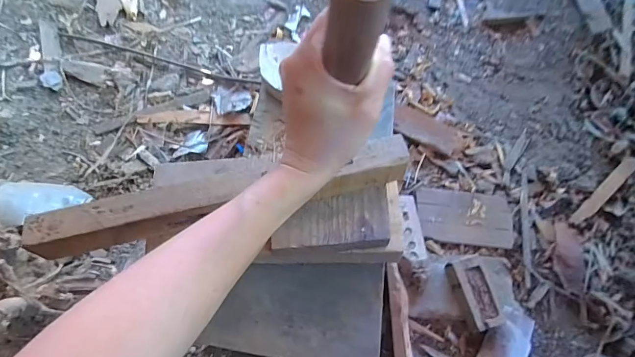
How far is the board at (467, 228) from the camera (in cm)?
64.5
